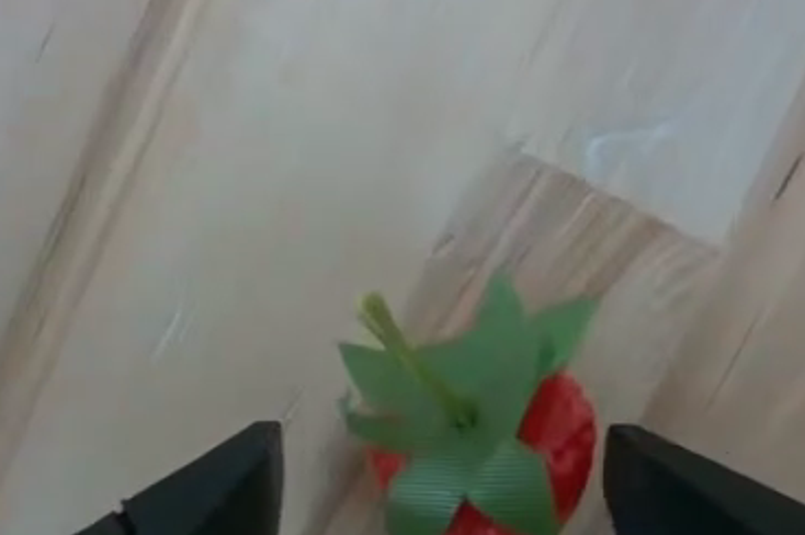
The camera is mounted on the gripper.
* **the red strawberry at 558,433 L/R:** right
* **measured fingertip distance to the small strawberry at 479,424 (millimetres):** 24
